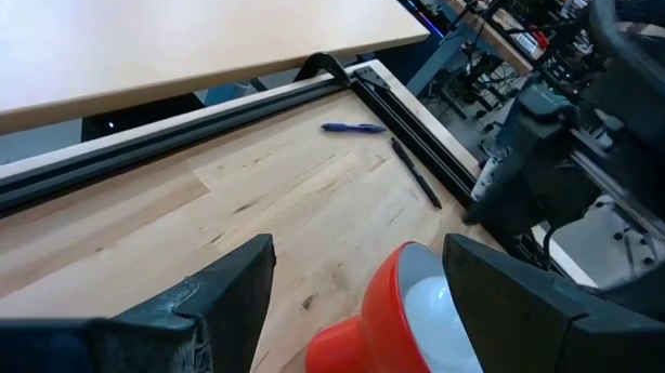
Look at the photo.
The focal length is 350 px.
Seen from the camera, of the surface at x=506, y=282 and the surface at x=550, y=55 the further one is the surface at x=550, y=55.
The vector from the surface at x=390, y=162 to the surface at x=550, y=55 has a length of 1904 mm.
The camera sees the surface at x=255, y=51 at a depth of 525 mm.
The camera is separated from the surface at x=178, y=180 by 347 mm.
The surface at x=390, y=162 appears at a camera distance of 570 mm.
